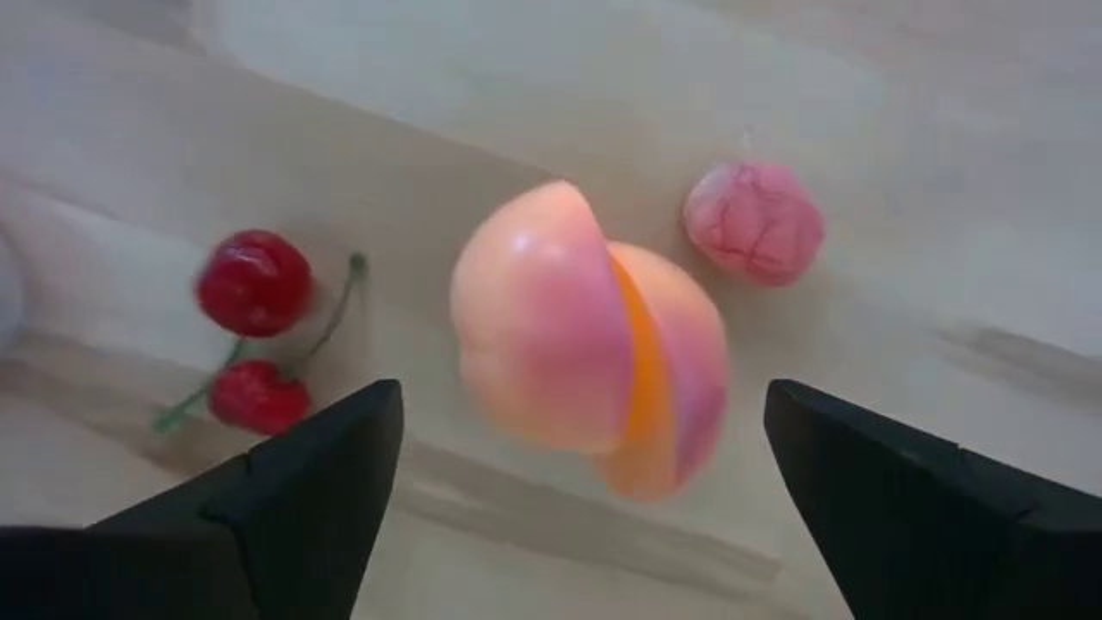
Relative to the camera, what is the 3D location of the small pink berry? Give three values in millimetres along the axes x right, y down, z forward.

41, -18, 111

